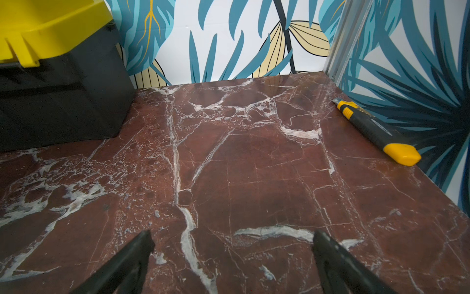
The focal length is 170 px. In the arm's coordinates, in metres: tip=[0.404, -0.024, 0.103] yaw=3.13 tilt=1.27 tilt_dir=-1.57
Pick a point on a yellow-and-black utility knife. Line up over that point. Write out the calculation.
Yellow-and-black utility knife: at (384, 136)
Spot straight below the gripper: (235, 274)
Gap right in the picture: about 0.213 m
Gap up in the picture: about 0.144 m
Picture right, in the arm's axes = (cos(yaw), sin(yaw)) = (cos(3.13), sin(3.13)) = (-1.000, 0.012)
Picture up, in the arm's axes = (-sin(yaw), cos(yaw)) = (-0.012, -1.000)
Move = gap right * picture right + gap up * picture up = 0.213 * (-1.000, 0.012) + 0.144 * (-0.012, -1.000) = (-0.215, -0.141) m
New position = tip + move = (0.404, -0.024) + (-0.215, -0.141) = (0.189, -0.165) m
Length of the move = sqrt((-0.215)^2 + (-0.141)^2) = 0.257 m
Already lined up (within 0.02 m)? 0.257 >= 0.02, so no
